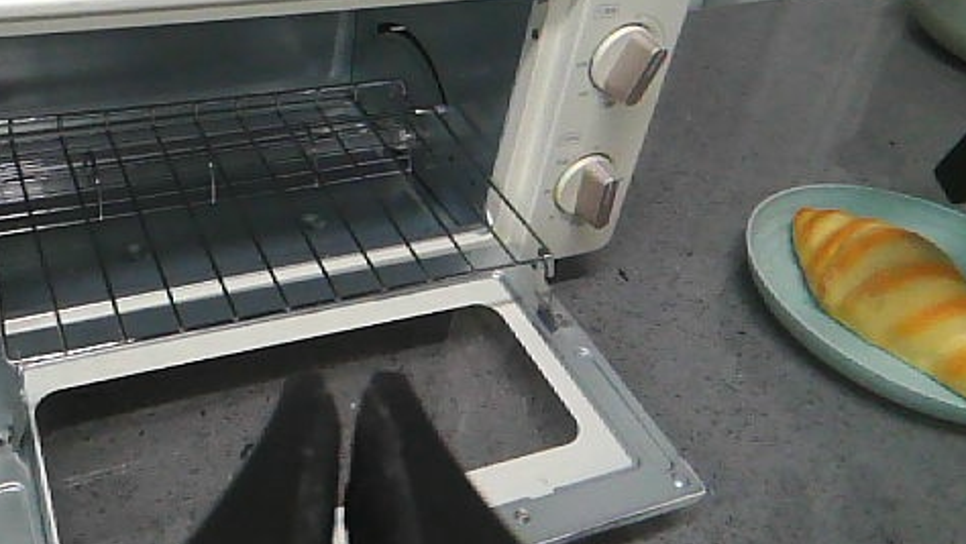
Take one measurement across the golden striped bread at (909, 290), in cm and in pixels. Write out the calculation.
Actual size ≈ 6.6 cm
Edges: (878, 346), (935, 247)
Size in pixels = √((935 − 878)² + (346 − 247)²) = 114 px
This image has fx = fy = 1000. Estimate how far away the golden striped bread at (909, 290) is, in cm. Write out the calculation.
Distance = focal length × actual size ÷ size in pixels = 1000 × 6.6 ÷ 114 = 57.9 cm
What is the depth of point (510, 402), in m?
0.49
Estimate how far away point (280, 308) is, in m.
0.47
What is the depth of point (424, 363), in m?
0.51
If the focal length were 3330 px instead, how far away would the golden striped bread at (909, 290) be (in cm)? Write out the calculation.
Distance = focal length × actual size ÷ size in pixels = 3330 × 6.6 ÷ 114 = 192.8 cm
